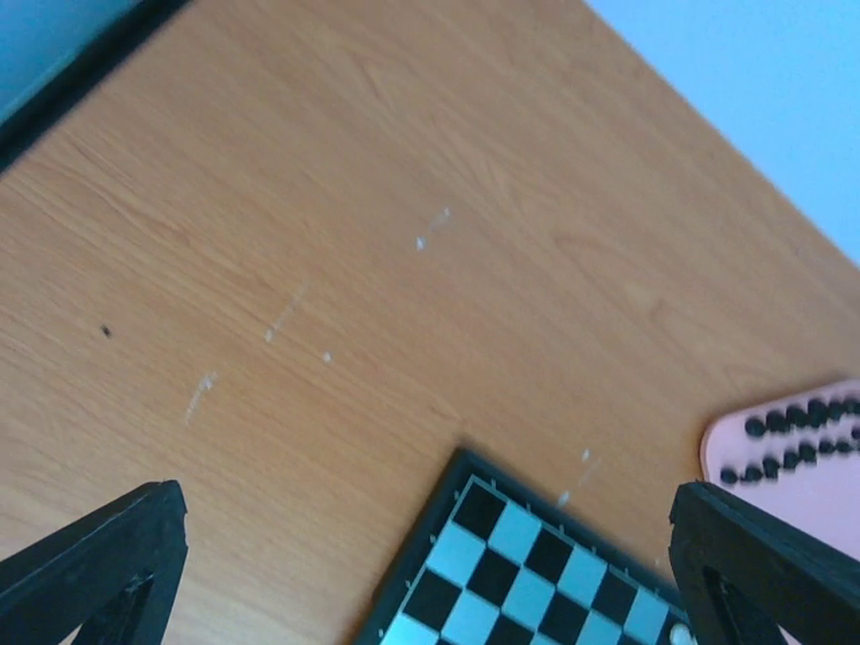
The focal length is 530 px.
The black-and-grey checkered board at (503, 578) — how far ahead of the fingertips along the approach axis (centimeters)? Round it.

18 centimeters

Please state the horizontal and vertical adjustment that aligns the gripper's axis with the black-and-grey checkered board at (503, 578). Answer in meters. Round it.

right 0.05 meters, then down 0.23 meters

